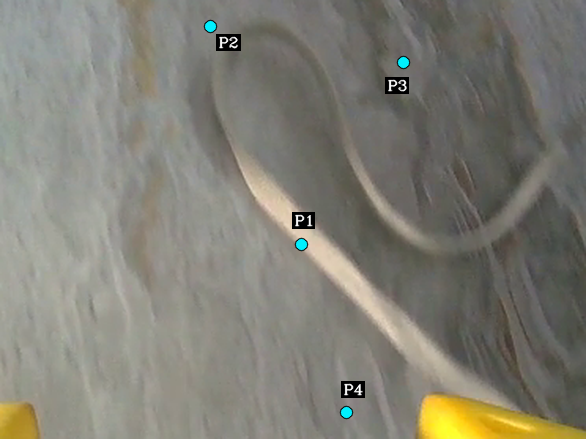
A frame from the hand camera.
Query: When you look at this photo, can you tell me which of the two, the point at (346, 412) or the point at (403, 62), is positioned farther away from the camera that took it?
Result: I think the point at (403, 62).
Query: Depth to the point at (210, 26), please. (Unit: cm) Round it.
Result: 18 centimeters.
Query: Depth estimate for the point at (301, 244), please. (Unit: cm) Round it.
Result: 18 centimeters or so.
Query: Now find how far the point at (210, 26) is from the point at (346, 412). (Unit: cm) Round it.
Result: Straight line: 12 centimeters.
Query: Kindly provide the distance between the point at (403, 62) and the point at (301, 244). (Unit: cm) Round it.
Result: They're about 7 centimeters apart.
